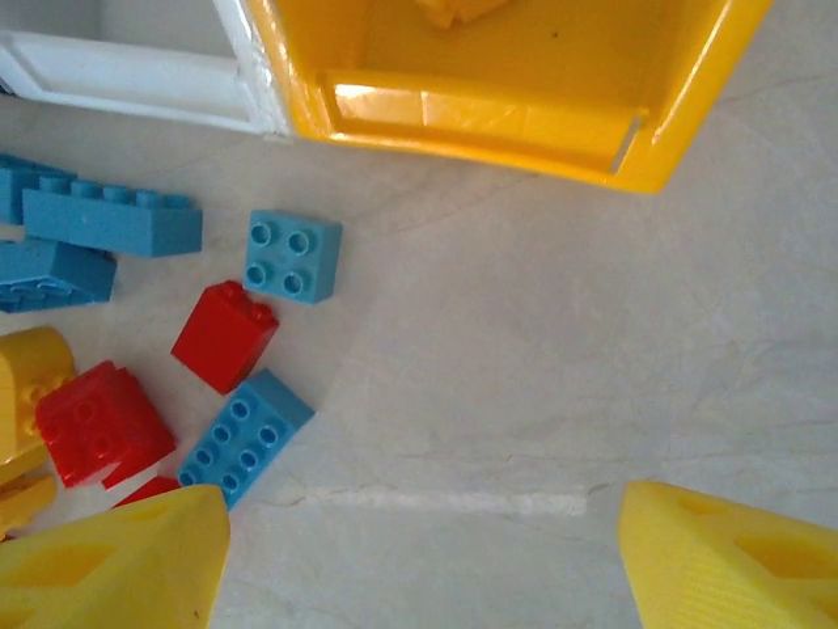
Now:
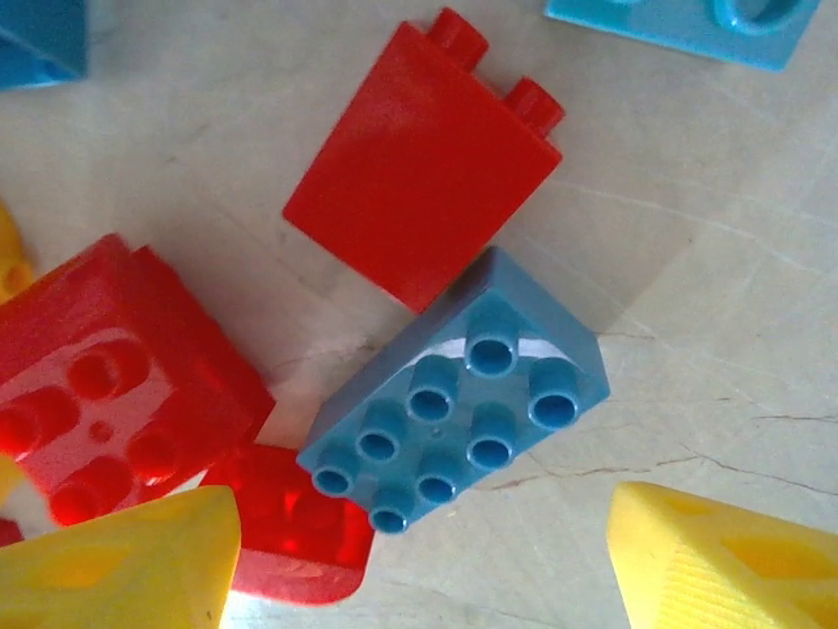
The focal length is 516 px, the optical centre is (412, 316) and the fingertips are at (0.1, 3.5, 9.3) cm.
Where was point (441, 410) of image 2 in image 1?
[226, 437]
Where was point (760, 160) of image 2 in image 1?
[355, 332]
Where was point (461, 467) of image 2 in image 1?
[239, 468]
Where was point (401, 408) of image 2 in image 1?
[214, 438]
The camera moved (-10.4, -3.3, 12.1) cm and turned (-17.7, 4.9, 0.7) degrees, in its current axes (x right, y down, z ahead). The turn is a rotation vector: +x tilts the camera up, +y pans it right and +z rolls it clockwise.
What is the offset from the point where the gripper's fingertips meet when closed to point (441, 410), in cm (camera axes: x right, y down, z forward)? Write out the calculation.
Same point in image 1: (226, 437)
Lens distortion: small
Corrected for the turn = (226, 437) rotated by (17.7, -4.9, -0.7) degrees = (180, 279)
Shift in x = 180 − 441 = -261 px
Pixels from centre = 180 − 412 = -232 px
Depth = (focal length × move right − pixels from centre × move ahead) / shift = (516 × (-10.4) − (-232) × 12.1) / (-261) = (-5366.4 − (-2807.2)) / (-261) = -2559.2 / (-261) = 9.8 cm
Right of the camera = (x − centre x) × depth / focal length = (441 − 412) × 9.8 / 516 = 0.6 cm
Down from the camera = (y − centre y) × depth / focal length = (410 − 316) × 9.8 / 516 = 1.8 cm
Offset = (right, down, depth) − fingertips = (0.6, 1.8, 9.8) − (0.1, 3.5, 9.3) = (0.5, -1.7, 0.5) cm
Would the fingertips close on that exact spot? maybe
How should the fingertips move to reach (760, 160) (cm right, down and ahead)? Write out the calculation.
Same point in image 1: (355, 332)
Lens distortion: small
Corrected for the turn = (355, 332) rotated by (17.7, -4.9, -0.7) degrees = (305, 169)
Shift in x = 305 − 760 = -455 px
Pixels from centre = 305 − 412 = -107 px
Depth = (focal length × move right − pixels from centre × move ahead) / shift = (516 × (-10.4) − (-107) × 12.1) / (-455) = (-5366.4 − (-1294.7)) / (-455) = -4071.7 / (-455) = 8.9 cm
Right of the camera = (x − centre x) × depth / focal length = (760 − 412) × 8.9 / 516 = 6.0 cm
Down from the camera = (y − centre y) × depth / focal length = (160 − 316) × 8.9 / 516 = -2.7 cm
Offset = (right, down, depth) − fingertips = (6.0, -2.7, 8.9) − (0.1, 3.5, 9.3) = (5.9, -6.2, -0.4) cm
Would the fingertips close on that exact spot? no
